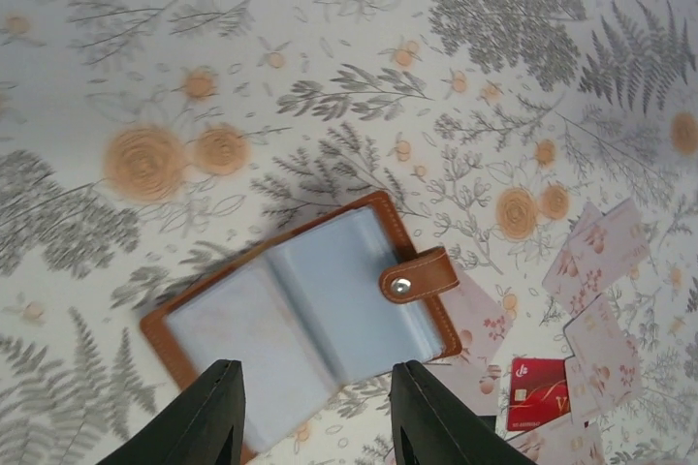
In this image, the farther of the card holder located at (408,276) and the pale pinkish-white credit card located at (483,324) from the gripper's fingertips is the pale pinkish-white credit card.
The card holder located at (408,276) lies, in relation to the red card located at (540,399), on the left side of it in the image.
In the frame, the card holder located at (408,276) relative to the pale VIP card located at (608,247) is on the left.
